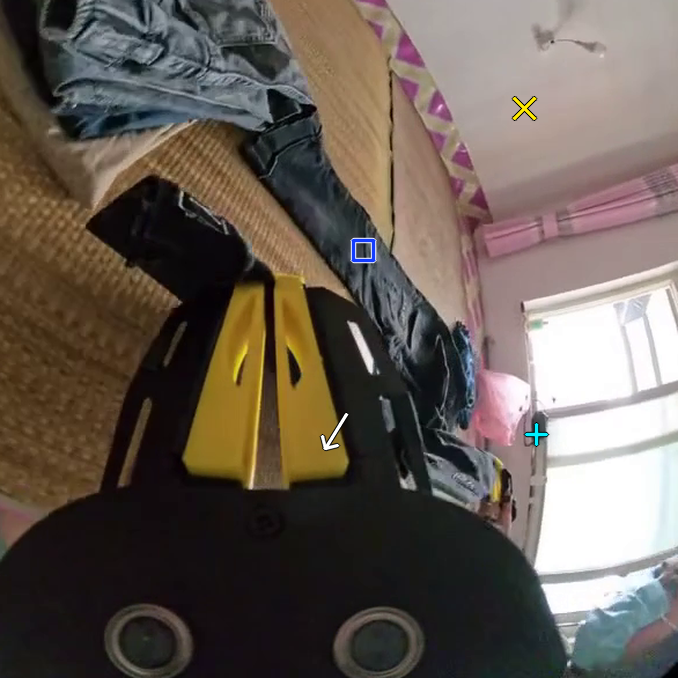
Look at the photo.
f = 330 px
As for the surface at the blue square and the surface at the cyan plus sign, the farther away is the surface at the cyan plus sign.
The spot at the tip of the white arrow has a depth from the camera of 7cm.
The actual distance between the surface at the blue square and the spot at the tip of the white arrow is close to 58cm.
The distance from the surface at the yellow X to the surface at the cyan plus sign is 204cm.
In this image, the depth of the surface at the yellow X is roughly 162cm.
